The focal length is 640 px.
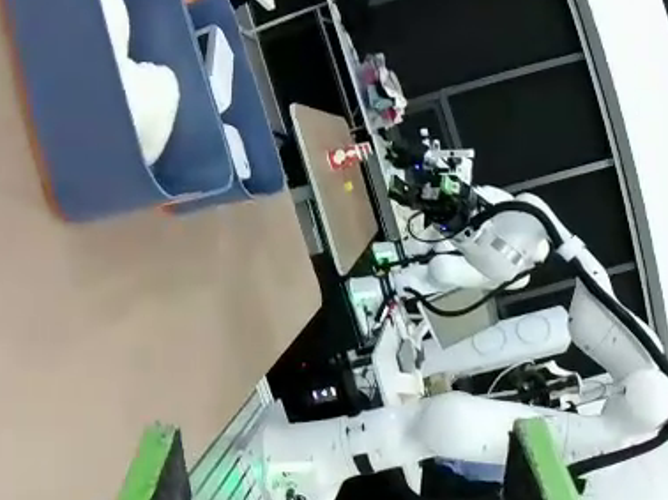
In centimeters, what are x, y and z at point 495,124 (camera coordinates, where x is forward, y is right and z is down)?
(469.3, 121.9, -95.5)

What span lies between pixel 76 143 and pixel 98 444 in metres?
0.229

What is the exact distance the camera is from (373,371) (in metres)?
2.171

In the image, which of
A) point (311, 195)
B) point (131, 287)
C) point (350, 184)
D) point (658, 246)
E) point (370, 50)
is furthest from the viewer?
point (370, 50)

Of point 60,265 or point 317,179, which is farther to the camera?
point 317,179

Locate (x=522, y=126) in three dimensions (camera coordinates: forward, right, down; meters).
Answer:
(4.635, 1.412, -0.938)

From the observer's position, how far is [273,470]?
106.2cm

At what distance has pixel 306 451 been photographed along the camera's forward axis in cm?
106.1

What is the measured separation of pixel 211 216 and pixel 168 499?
0.706 m

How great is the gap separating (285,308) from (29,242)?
0.602 metres

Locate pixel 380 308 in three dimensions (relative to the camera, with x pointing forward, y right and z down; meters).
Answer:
(2.315, 0.169, 0.211)

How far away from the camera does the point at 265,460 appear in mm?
1073

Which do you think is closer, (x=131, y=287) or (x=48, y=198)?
(x=48, y=198)

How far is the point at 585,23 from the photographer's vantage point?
4255mm

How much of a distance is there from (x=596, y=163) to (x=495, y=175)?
780mm

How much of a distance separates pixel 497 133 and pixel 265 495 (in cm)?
409.7

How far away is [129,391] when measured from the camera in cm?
52.2

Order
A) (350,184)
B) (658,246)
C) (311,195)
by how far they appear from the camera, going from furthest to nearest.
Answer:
(658,246) > (350,184) > (311,195)

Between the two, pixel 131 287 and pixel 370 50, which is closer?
pixel 131 287

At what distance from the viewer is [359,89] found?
4.453 metres

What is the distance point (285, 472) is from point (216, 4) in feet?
2.482

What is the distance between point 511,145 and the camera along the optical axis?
4686 millimetres

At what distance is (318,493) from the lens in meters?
1.069
